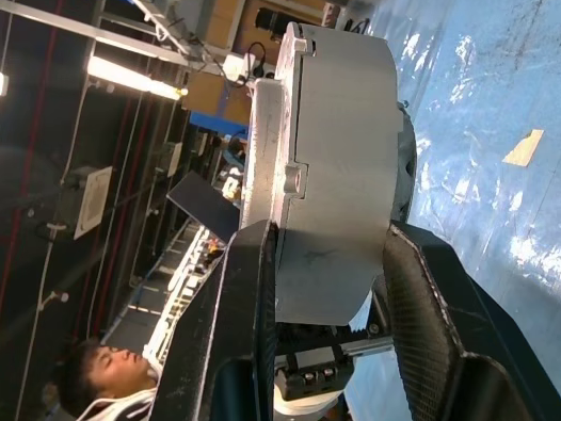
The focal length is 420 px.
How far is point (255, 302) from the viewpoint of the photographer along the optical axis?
0.069 meters

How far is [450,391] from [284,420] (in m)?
0.226

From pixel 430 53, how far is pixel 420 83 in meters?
0.037

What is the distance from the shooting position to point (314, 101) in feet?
0.313

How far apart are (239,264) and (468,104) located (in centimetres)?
34.8

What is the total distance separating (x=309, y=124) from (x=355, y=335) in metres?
0.162

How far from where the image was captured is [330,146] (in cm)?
9.3

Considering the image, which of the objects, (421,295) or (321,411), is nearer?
(421,295)

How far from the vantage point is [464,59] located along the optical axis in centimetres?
39.5

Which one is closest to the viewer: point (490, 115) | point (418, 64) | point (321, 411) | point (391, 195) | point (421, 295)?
point (421, 295)

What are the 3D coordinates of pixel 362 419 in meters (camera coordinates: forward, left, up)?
(0.390, -0.075, -0.192)

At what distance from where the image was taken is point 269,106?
4.30 inches

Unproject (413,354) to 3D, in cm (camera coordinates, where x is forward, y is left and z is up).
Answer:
(7.6, -2.4, -2.6)

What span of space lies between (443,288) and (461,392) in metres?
0.016

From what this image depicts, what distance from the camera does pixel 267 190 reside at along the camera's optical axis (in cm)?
10.7

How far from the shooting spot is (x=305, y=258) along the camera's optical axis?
9.8 centimetres

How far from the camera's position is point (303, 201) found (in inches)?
3.64

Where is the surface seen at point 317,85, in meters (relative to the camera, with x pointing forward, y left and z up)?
(0.097, -0.009, 0.029)

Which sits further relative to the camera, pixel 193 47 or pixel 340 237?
pixel 193 47

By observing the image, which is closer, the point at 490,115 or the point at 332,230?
the point at 332,230

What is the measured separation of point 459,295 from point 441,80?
42.1cm

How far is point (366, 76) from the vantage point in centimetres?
9.9

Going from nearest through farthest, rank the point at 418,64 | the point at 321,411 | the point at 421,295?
the point at 421,295 < the point at 321,411 < the point at 418,64
